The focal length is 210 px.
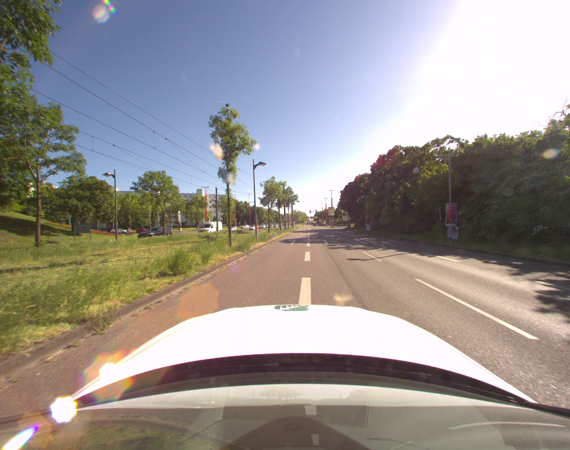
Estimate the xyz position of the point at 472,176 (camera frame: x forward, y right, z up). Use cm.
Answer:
(1949, 1674, 428)

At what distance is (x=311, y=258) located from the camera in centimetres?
940

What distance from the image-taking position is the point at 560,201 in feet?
36.5

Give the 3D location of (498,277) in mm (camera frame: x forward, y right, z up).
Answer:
(5868, 5776, -1469)

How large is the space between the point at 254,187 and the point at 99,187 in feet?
89.6

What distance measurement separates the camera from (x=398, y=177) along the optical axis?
26142 mm

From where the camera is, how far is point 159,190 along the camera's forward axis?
24020mm

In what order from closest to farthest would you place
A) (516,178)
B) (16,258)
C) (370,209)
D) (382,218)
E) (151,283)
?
(151,283)
(16,258)
(516,178)
(382,218)
(370,209)

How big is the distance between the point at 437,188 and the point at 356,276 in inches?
711

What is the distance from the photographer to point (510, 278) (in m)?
5.70

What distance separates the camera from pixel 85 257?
1039 centimetres

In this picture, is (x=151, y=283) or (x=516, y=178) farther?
(x=516, y=178)

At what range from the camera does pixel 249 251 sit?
10898 mm

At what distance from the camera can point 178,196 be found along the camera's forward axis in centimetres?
2530

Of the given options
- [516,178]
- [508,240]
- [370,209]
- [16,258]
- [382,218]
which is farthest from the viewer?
[370,209]

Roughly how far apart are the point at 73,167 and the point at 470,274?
2194 centimetres

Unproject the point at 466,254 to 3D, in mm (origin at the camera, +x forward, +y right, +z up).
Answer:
(10395, 8627, -1468)

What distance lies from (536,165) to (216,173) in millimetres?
20469

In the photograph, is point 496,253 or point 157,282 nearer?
point 157,282

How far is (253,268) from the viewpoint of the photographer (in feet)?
24.2

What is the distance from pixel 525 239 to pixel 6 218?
162 ft

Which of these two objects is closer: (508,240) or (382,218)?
(508,240)

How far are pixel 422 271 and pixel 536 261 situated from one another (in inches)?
226
